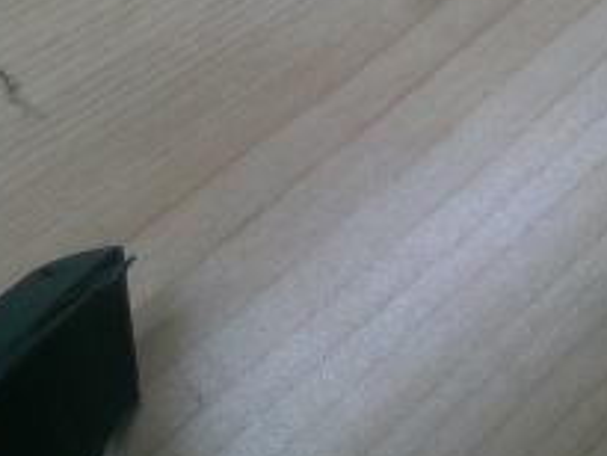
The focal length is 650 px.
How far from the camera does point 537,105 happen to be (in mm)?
118

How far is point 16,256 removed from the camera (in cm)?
11.7

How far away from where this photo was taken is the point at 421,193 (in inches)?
4.49

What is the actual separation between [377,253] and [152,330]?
0.040 metres

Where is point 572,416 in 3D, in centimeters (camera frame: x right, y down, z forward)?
(4.2, 3.0, 9.8)

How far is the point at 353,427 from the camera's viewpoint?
100 mm

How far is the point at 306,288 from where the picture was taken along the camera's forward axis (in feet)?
0.361

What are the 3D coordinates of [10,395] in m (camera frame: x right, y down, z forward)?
(-0.028, 0.016, 0.063)

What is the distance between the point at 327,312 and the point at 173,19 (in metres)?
0.069

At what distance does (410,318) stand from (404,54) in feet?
0.173

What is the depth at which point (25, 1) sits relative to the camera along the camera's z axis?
13.8cm

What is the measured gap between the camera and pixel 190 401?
10.5 centimetres

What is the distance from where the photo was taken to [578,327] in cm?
10.3

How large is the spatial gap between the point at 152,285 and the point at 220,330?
0.048ft

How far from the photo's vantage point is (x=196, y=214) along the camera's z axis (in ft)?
0.383

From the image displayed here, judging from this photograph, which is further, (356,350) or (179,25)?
(179,25)

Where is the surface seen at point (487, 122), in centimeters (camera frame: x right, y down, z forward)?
(3.4, -2.0, 11.8)

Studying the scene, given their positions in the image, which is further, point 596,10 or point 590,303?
point 596,10

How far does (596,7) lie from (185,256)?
0.310 ft
